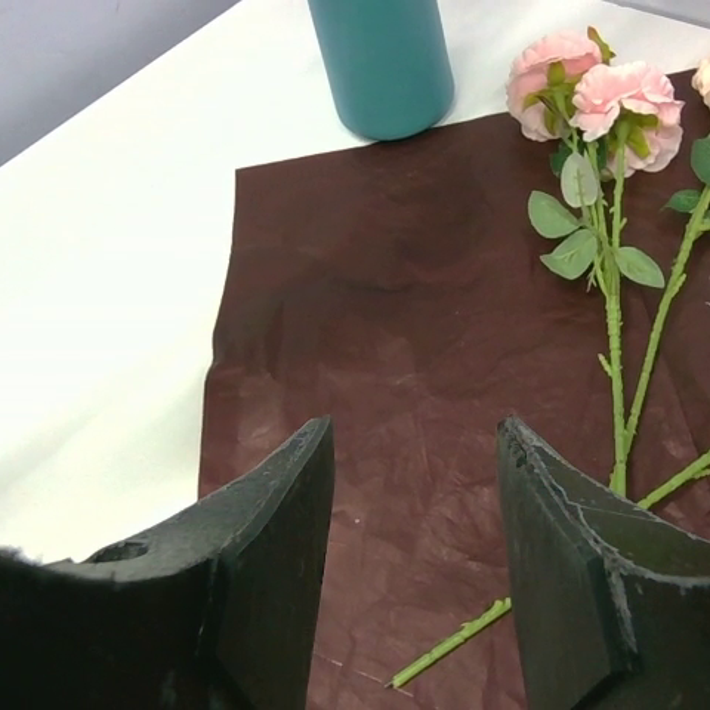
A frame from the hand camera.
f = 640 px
Q: Suppose the peach rose at (568, 48) got nudged directly toward the teal vase. Would it move to the left or right in the image?
A: left
Q: Sweeping your eyes right to left across the picture, which one do you see second, the teal vase or the peach rose at (568, 48)?
A: the teal vase
